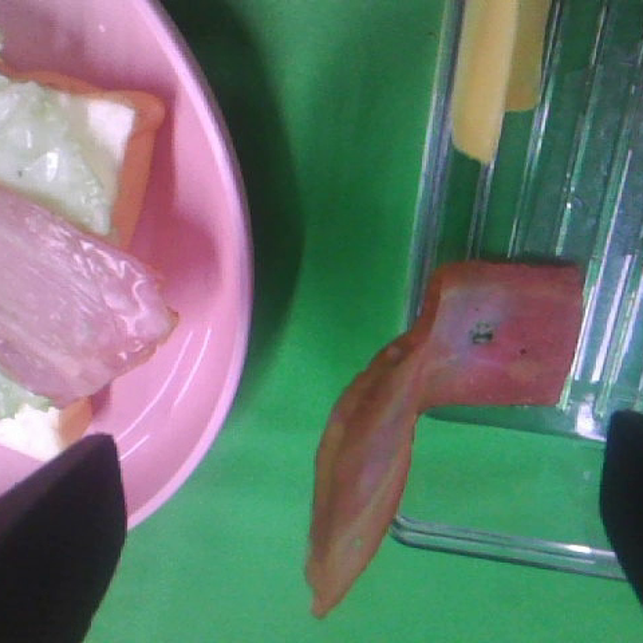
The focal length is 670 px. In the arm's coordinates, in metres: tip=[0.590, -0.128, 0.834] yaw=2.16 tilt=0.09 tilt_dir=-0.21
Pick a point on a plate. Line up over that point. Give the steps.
Plate: at (164, 411)
Spot straight below the gripper: (377, 497)
Gap right in the image: about -0.064 m
Gap up in the image: about -0.032 m (as if seen from straight overhead; perspective puts the point's pixel above the landing spot)
Image right, in the arm's axes = (cos(yaw), sin(yaw)) = (cos(2.16), sin(2.16)) = (-0.556, 0.831)
Image up, in the arm's axes = (-sin(yaw), cos(yaw)) = (-0.831, -0.556)
Move = gap right * image right + gap up * image up = -0.064 * (-0.556, 0.831) + (-0.032) * (-0.831, -0.556) = (0.062, -0.035) m
Target = tip + move = (0.590, -0.128) + (0.062, -0.035) = (0.652, -0.163) m
Distance to move = sqrt(0.062^2 + (-0.035)^2) = 0.071 m
Lined up to begin with (within 0.02 m)? 0.071 >= 0.02, so no
